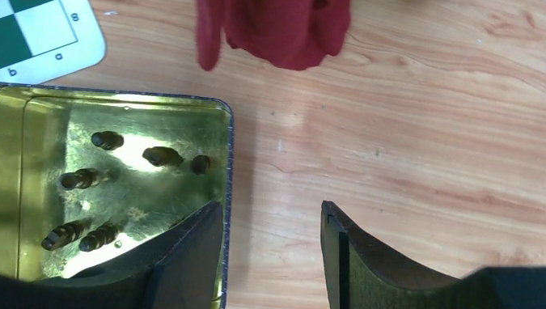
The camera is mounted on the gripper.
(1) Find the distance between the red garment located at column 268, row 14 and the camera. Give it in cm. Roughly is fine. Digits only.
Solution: 18
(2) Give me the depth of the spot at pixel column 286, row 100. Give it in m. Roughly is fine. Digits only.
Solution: 0.31
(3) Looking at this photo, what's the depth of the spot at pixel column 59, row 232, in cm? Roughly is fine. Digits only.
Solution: 26
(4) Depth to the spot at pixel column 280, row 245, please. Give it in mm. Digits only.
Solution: 312
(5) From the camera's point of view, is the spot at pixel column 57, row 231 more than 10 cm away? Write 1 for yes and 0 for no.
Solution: 1
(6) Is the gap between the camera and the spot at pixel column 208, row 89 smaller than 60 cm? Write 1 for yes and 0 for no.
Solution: 1
